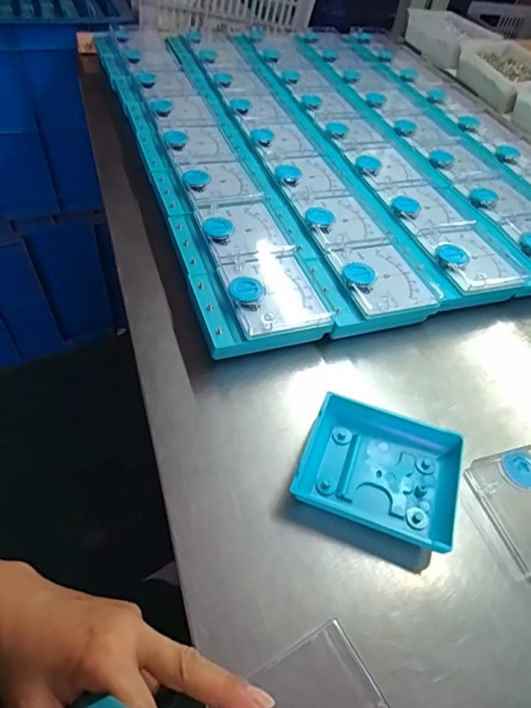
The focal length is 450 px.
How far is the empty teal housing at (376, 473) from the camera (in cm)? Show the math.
Edge pixels: (301, 454), (457, 506)
True span: about 12.5 cm
Span in the image = sqrt((457 - 301)^2 + (506 - 454)^2) = 164 px
Depth = focal length * true span / span in the image = 450 * 12.5 / 164 = 34.3 cm
